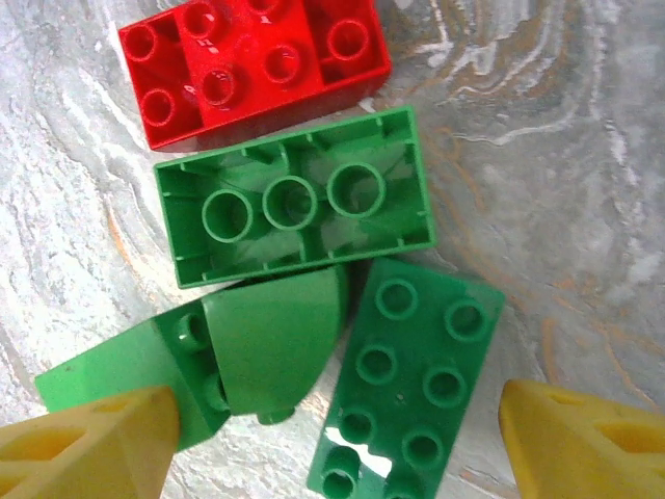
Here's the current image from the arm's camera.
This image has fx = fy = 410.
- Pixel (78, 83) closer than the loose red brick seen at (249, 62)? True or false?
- False.
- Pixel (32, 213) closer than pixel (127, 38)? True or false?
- False.
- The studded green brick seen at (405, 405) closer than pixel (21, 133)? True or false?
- True.
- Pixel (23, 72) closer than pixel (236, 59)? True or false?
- False.
